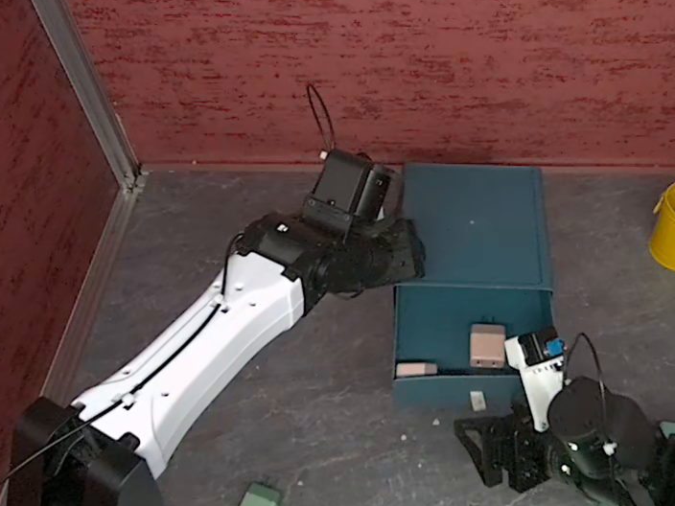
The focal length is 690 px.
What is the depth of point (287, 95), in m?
1.152
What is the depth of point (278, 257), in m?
0.566
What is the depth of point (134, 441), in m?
0.442
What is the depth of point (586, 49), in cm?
107.7
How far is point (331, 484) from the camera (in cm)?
88.4
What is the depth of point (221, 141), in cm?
122.2
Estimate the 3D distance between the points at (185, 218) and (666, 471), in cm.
86.8
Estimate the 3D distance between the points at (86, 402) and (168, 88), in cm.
79.1
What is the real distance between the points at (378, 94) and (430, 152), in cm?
15.6
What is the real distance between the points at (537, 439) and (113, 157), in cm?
92.5
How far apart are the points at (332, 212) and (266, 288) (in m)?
0.116
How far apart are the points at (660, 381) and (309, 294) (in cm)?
61.1
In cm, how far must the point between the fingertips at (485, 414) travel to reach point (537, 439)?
10.6
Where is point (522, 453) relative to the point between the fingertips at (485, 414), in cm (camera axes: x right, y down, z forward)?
2.6, 1.0, -10.3
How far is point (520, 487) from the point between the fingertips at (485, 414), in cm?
11.3
